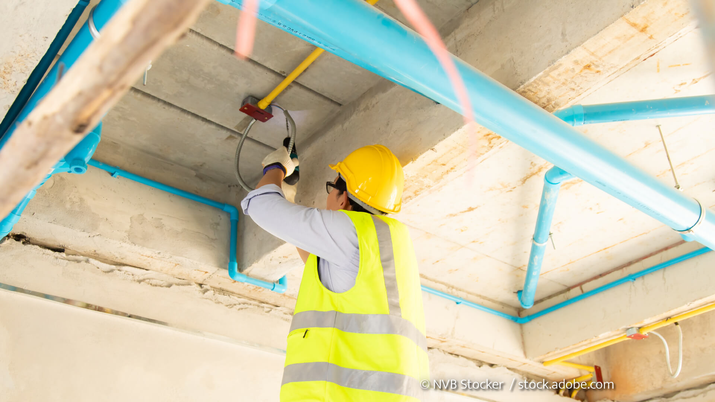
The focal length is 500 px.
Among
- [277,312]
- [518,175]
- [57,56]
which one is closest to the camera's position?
[57,56]

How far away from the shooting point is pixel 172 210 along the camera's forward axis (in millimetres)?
2570

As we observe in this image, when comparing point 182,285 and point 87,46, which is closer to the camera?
point 87,46

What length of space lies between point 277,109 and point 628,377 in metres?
3.57

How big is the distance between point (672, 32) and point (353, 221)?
1122mm

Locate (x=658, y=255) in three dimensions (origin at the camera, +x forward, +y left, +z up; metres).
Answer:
(3.11, -1.87, -0.34)

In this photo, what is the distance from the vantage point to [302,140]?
257 cm

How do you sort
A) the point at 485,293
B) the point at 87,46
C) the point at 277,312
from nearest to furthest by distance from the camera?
1. the point at 87,46
2. the point at 277,312
3. the point at 485,293

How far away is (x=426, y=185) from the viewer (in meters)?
2.10

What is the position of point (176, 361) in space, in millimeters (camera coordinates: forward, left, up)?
(2406, 869, -774)

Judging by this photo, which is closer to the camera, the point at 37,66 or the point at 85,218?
the point at 37,66

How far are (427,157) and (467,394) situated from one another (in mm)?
2344

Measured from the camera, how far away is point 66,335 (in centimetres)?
217

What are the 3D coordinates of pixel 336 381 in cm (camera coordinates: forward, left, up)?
(138, 6, -50)

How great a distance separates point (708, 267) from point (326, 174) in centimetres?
229

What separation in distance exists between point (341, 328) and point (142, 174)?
166 centimetres

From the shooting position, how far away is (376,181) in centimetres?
186

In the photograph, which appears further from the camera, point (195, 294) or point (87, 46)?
point (195, 294)

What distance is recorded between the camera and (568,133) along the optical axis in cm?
158

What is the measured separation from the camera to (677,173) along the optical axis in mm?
2508

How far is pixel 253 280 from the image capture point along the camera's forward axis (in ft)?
8.65

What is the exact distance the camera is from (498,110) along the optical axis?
1.49m

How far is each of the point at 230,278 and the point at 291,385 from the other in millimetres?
1324
